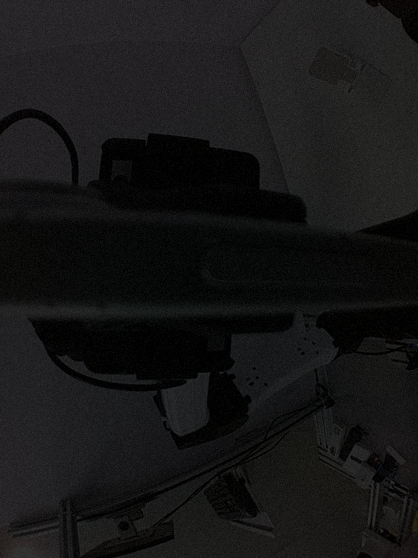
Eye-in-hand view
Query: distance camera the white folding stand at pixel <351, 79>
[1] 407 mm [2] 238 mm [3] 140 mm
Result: 1
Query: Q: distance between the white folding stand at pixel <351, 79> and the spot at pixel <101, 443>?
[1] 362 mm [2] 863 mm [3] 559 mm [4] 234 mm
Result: 2
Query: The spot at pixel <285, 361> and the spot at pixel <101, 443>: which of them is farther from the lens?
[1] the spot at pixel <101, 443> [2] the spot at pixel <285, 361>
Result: 1
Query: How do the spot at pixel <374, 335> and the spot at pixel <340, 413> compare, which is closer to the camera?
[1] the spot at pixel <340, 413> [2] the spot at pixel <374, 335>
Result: 2
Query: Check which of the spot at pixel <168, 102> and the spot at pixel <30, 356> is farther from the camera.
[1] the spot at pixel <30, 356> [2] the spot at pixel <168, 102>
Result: 2
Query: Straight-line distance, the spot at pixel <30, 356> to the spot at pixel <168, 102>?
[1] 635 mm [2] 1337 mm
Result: 1
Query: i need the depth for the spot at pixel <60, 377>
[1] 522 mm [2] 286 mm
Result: 1
